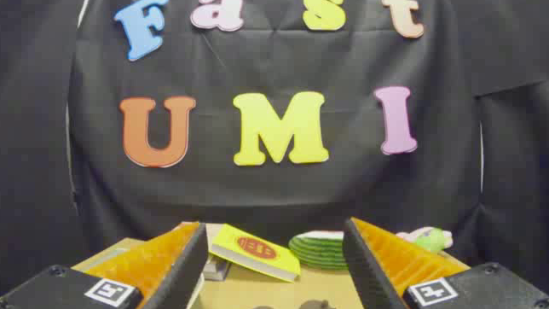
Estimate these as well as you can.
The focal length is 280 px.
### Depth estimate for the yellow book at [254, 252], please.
About 29.7 in from the camera.

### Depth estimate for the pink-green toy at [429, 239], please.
About 26.3 in from the camera.

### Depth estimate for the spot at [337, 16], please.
About 40.4 in from the camera.

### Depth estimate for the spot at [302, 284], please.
About 27.8 in from the camera.

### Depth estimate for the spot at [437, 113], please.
About 39.7 in from the camera.

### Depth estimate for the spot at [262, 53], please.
About 41.8 in from the camera.

